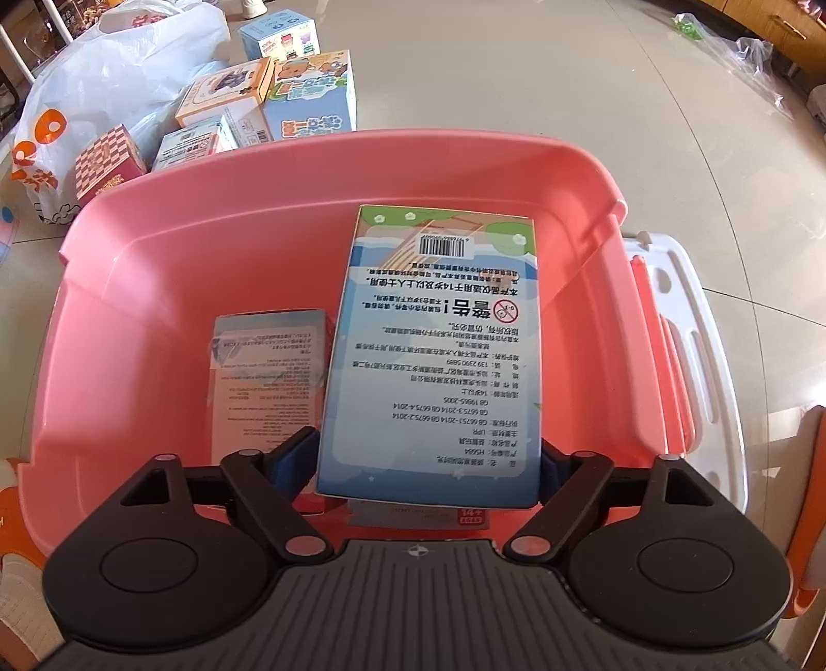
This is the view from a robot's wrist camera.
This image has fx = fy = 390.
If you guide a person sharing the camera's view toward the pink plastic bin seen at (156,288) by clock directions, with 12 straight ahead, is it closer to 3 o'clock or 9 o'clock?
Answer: 9 o'clock
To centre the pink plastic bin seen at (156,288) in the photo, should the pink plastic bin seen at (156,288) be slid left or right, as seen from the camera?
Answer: right
